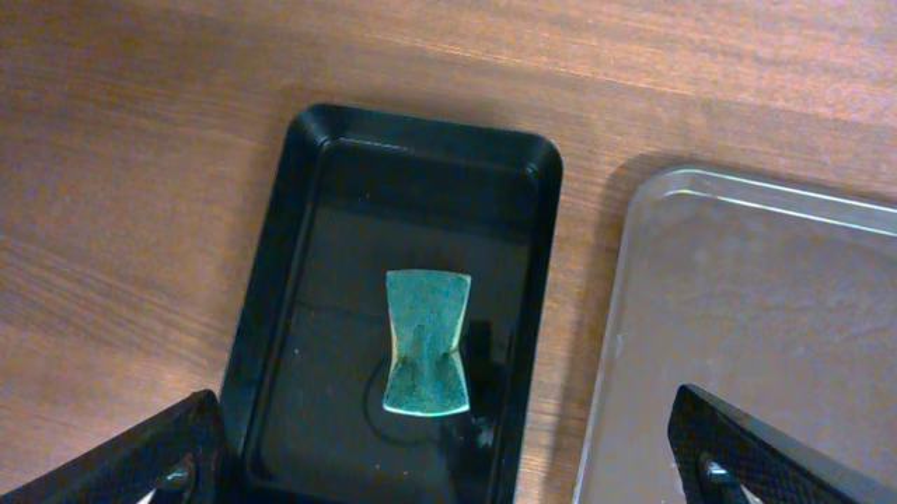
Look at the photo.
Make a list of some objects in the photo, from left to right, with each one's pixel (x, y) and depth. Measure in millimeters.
- black tray: [358, 196], 341 mm
- green cloth: [426, 308], 294 mm
- gray tray: [778, 301], 312 mm

